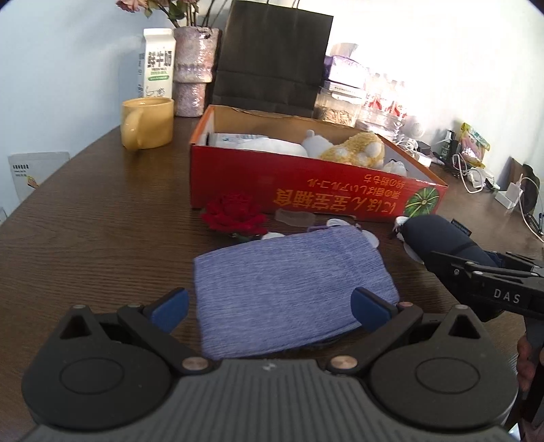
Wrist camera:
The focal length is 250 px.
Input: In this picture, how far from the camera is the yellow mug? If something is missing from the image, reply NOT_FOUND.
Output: Approx. 34.7 cm
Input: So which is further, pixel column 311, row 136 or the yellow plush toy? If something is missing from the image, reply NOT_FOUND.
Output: Pixel column 311, row 136
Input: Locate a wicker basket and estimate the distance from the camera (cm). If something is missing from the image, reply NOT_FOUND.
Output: NOT_FOUND
